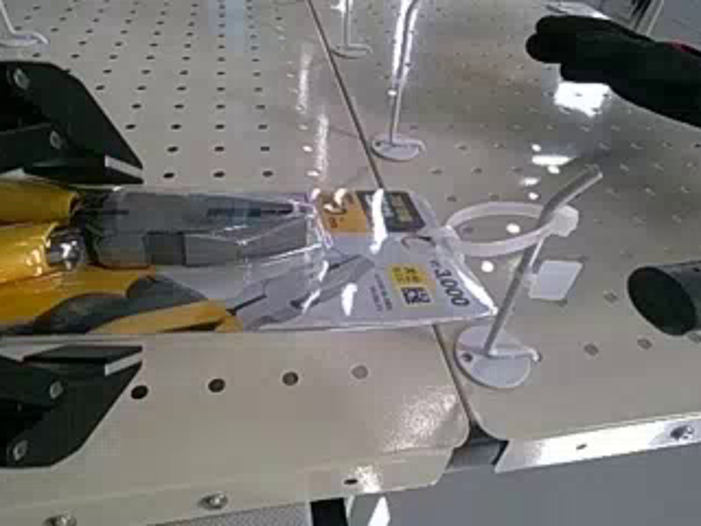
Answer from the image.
[request] Ranking pixel (x=474, y=143) and pixel (x=537, y=417) by distance from the camera, which comes out farther?
[reply] pixel (x=474, y=143)
[request] Would pixel (x=171, y=185) be farther from the viewpoint than pixel (x=355, y=60)? Write 1 for yes and 0 for no.
[reply] 0
[request] Determine the distance from pixel (x=355, y=60) to pixel (x=294, y=426).
[reply] about 0.359 meters
[request] Pixel (x=233, y=66): more than 0.3 meters from the lens or not? Write 1 for yes and 0 for no.
[reply] 1
[request] Guess how far pixel (x=294, y=426) is from the lens.
[reply] about 0.177 meters
